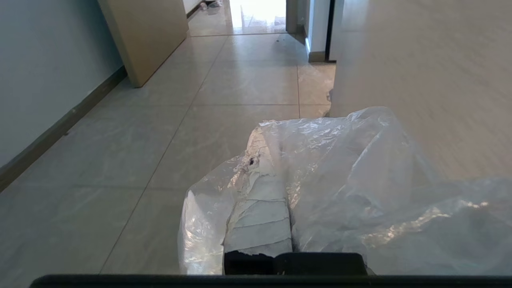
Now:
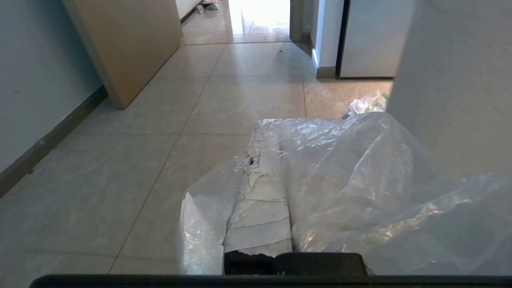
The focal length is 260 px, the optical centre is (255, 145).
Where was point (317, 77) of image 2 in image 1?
[309, 61]
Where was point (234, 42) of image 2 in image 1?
[235, 34]
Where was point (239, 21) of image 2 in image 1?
[239, 16]
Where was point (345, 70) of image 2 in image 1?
[333, 54]
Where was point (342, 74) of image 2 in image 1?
[330, 58]
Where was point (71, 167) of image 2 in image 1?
[99, 130]
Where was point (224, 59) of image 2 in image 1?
[226, 48]
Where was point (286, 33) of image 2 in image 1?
[283, 26]
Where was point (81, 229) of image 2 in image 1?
[114, 171]
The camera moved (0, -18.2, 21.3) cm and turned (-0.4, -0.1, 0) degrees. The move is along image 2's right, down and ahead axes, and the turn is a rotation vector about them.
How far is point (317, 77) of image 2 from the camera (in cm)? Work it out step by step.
Same point in image 1: (309, 61)
Lens distortion: small
Without the rotation = (309, 61) rotated by (0.4, 0.1, 0) degrees = (310, 59)
Disparity in y = 59 - 77 = -18 px
Pixels from centre = 59 - 145 = -86 px
Depth = (focal length * move down - pixels from centre * move ahead) / disparity = (260 * (-18.2) - (-86) * 21.3) / (-18) = (-4732 - (-1831.8)) / (-18) = -2900.2 / (-18) = 161.1 cm
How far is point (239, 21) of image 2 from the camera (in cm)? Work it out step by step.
Same point in image 1: (239, 16)
Lens distortion: small
Without the rotation = (239, 16) rotated by (0.4, 0.1, 0) degrees = (239, 14)
Disparity in y = 14 - 21 = -7 px, too small to triangulate
Depth by eye ~ 263.5 cm
